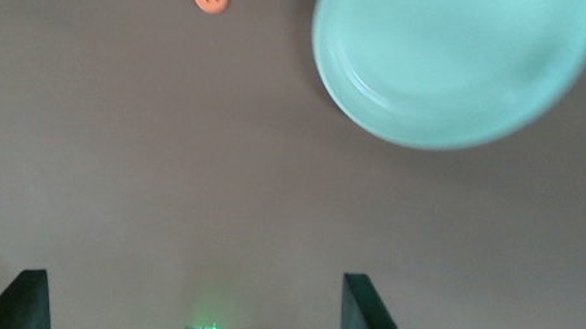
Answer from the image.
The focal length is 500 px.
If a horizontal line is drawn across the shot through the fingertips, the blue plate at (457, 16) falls above it.
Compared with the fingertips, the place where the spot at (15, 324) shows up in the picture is lower.
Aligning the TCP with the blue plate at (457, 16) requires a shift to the right.
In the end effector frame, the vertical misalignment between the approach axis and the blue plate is 0.10 metres up.
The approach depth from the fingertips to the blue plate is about 0.23 metres.
